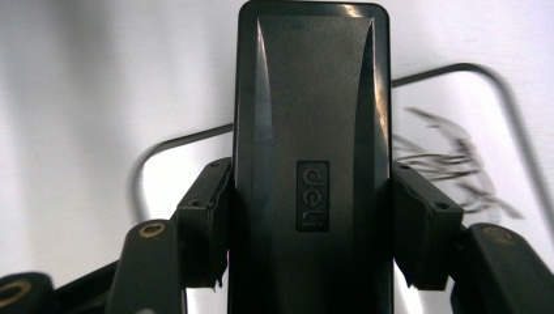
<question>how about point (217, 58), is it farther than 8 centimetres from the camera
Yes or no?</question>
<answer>Yes.</answer>
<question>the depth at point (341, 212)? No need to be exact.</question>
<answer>About 8 centimetres.</answer>
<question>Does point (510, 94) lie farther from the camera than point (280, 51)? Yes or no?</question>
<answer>Yes.</answer>
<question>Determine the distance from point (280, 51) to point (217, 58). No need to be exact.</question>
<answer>About 5 centimetres.</answer>
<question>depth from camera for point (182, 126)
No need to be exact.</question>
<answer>About 11 centimetres.</answer>
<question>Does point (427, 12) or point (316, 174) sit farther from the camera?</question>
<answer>Point (427, 12).</answer>
